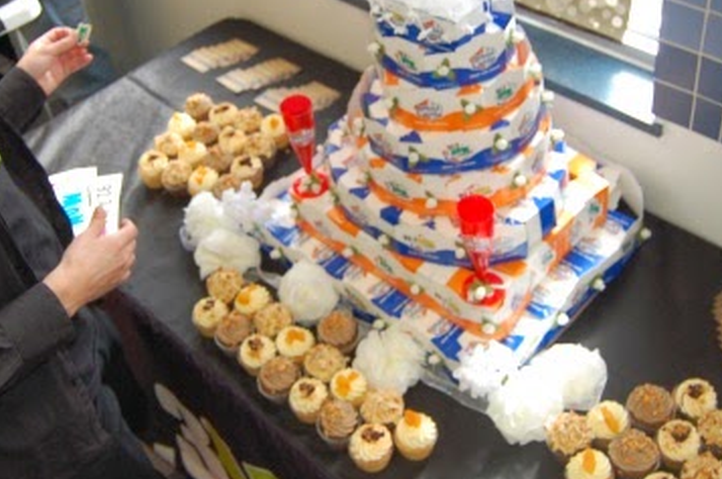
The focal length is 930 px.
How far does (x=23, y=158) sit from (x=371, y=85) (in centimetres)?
59

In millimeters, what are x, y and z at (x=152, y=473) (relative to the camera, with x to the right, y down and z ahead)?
(-397, 445, 1792)

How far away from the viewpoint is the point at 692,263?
169cm

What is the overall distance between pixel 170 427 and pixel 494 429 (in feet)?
3.01

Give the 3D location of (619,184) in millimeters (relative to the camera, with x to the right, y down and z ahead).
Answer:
(469, -100, 1697)

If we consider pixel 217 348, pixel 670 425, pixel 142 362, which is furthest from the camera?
pixel 142 362

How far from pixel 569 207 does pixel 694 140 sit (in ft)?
0.85

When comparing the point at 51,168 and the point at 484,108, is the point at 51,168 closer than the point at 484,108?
No

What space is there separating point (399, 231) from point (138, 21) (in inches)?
74.2

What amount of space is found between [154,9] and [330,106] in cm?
110

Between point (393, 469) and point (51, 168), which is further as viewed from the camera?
point (51, 168)

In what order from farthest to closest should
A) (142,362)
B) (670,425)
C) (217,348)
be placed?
(142,362), (217,348), (670,425)

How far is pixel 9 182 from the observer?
1425 millimetres

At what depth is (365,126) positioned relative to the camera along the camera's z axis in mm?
1547

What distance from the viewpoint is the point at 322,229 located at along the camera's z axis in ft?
5.61

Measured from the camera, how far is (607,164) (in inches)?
67.3

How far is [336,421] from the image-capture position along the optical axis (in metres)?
1.50

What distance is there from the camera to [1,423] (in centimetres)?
145

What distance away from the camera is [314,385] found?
1.55 meters

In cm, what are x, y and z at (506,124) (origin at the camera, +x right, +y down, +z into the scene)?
(23, -18, 144)

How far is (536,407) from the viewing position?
144 cm

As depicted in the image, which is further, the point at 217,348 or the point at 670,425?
the point at 217,348

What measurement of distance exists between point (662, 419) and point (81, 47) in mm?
1280
